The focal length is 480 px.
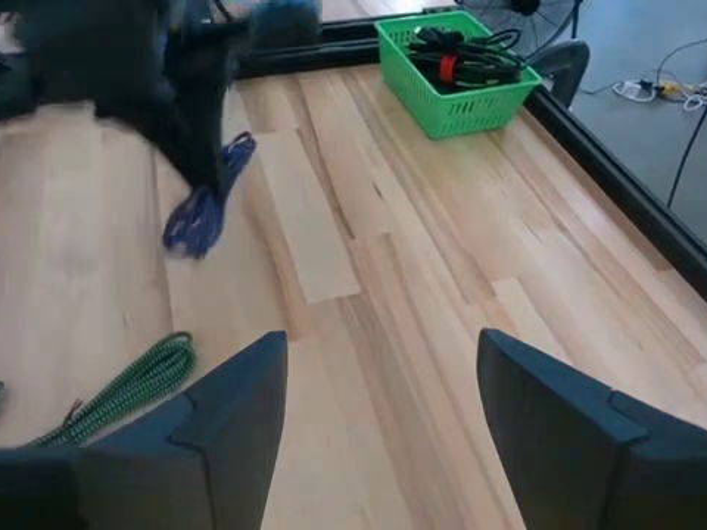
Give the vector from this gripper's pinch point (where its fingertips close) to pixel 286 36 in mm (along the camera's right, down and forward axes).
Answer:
(-41, -132, 126)

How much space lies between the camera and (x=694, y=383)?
32.5 centimetres

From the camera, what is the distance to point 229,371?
8.0cm

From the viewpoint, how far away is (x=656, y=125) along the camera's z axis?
6.595 ft

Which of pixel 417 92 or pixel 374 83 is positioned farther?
pixel 374 83

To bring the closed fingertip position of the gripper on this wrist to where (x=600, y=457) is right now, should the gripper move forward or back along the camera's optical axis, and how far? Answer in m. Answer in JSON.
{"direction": "back", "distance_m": 0.043}

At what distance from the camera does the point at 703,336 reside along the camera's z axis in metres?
0.350

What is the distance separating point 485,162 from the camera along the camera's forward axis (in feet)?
1.505

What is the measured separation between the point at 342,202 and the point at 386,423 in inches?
7.67

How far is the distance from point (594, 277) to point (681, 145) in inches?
78.04

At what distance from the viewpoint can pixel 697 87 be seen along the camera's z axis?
2.200m

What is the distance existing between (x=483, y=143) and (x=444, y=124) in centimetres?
5.1

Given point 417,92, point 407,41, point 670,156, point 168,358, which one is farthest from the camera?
point 670,156

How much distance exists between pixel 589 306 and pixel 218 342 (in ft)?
0.888

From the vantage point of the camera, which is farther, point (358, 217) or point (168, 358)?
point (358, 217)

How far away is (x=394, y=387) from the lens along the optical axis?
0.308 metres

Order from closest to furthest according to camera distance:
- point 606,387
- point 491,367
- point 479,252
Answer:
point 606,387, point 491,367, point 479,252

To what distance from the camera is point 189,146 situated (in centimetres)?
26.8

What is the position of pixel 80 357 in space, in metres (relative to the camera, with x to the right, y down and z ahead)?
(-0.178, 0.060, 0.306)

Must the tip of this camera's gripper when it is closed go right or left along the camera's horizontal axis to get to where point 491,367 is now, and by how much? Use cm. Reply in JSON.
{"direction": "right", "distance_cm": 2.0}

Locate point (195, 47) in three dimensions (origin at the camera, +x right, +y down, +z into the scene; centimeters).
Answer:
(-8.1, -11.1, 24.3)

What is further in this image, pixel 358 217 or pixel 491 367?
pixel 358 217

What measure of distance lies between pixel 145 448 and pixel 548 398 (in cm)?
6.1

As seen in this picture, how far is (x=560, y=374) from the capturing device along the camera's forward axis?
8.3 centimetres

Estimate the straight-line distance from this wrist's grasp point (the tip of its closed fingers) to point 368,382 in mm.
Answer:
208

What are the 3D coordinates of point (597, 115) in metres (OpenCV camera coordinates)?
(1.028, -0.631, 2.038)

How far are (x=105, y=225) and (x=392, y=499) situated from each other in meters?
0.296
